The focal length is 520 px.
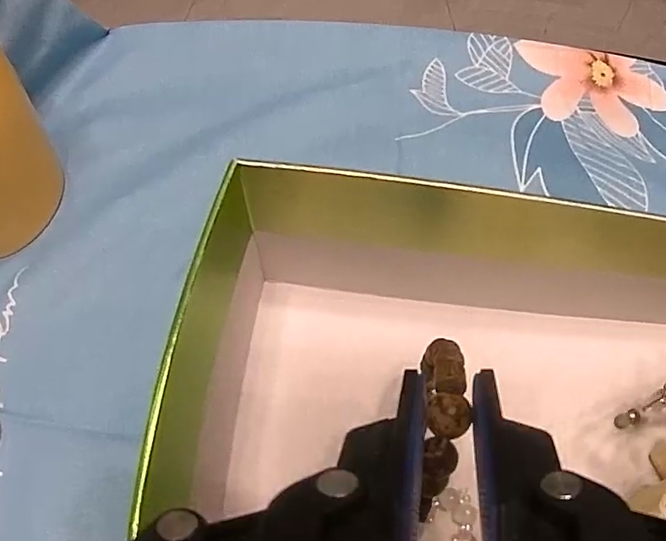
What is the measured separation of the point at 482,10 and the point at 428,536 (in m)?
1.244

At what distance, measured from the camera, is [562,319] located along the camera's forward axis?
0.657 feet

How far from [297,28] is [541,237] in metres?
0.220

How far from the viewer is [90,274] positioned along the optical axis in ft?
0.717

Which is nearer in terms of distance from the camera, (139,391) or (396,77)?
(139,391)

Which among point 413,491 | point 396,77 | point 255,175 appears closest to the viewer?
point 413,491

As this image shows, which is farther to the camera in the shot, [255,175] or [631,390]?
[631,390]

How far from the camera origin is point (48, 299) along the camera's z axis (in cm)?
21.2

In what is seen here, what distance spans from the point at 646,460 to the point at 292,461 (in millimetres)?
137

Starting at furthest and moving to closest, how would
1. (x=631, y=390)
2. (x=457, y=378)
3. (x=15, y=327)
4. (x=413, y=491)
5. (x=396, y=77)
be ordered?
(x=396, y=77)
(x=15, y=327)
(x=631, y=390)
(x=457, y=378)
(x=413, y=491)

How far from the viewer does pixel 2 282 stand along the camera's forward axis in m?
0.217

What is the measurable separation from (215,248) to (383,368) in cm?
8.3

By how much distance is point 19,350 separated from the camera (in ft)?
0.656

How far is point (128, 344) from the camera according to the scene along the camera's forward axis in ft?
0.664

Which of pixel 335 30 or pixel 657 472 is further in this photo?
pixel 335 30

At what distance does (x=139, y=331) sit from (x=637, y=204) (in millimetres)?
247

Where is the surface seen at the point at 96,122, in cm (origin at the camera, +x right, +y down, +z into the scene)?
(-13.9, -8.1, 26.8)

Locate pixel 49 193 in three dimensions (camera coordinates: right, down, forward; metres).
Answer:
(-0.145, -0.036, 0.232)

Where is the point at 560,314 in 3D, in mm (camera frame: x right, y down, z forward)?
(93, 19, 199)

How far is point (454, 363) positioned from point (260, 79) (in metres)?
0.211

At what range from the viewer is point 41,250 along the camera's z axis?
0.739 feet

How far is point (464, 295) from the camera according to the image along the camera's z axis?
7.73 inches

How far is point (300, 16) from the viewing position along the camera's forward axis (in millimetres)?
1086
